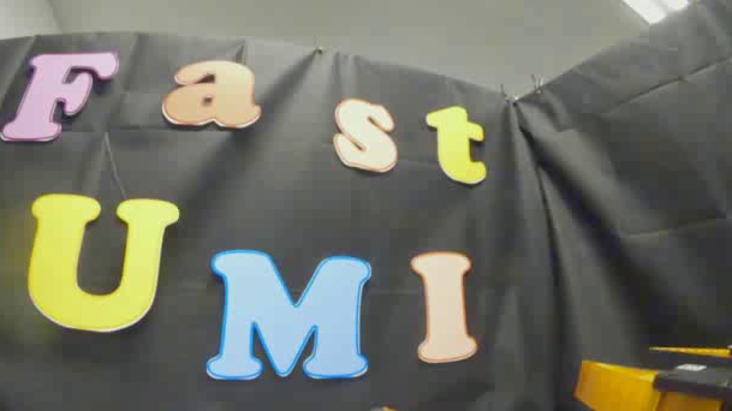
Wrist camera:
Which lies at a shorter distance from the camera: the spot at pixel (409, 238) or the spot at pixel (421, 397)?
the spot at pixel (421, 397)

Please report the distance between the lens and the spot at pixel (37, 228). I need it in m.
0.608 m

Distance of the spot at pixel (474, 285) from camera < 2 m? Write 1 for yes and 0 for no.
1

What's the 3D distance the spot at pixel (6, 170) to the spot at pixel (421, 397)? I need it in m.
1.208 m

Compare the depth of the spot at pixel (242, 331) and the spot at pixel (275, 61). Which is farther?
the spot at pixel (275, 61)

